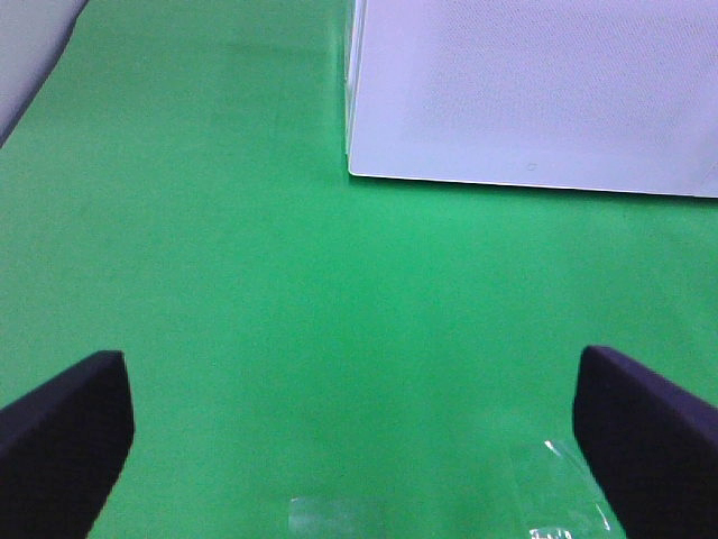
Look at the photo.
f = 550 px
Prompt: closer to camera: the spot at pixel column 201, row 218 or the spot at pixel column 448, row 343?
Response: The spot at pixel column 448, row 343.

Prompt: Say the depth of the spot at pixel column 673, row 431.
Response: About 89 mm.

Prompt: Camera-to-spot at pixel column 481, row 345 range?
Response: About 407 mm.

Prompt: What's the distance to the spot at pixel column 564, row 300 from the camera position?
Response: About 436 mm.

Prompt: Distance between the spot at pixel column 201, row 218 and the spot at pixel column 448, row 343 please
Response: About 233 mm.

